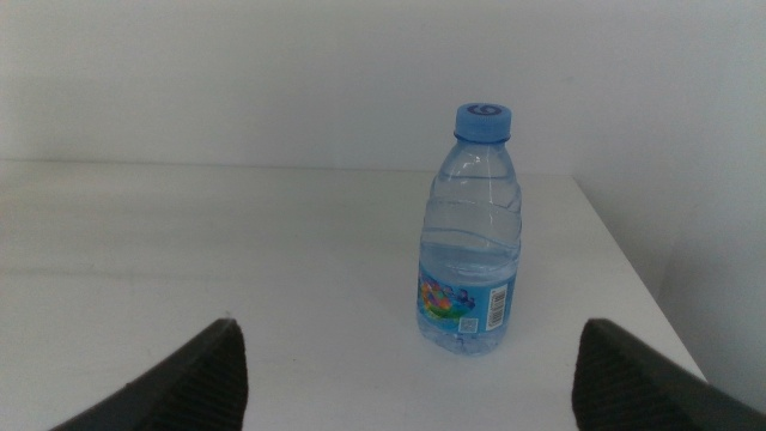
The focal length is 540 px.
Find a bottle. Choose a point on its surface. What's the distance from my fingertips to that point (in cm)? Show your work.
Where the fingertips would meet: at (412, 359), depth ≈ 11.9 cm
Bottle: at (472, 220), depth ≈ 32.6 cm
Ahead = object depth - fingertip depth = 32.6 - 11.9 = 20.7 cm
Right of the fingertips ≈ 4.7 cm
Down from the fingertips ≈ -2.8 cm
Total distance = √(ahead² + right² + down²) = √(20.7² + 4.7² + (-2.8)²) = 21.4 cm
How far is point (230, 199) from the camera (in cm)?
57.4
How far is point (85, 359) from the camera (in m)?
0.36
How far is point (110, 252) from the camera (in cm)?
47.4
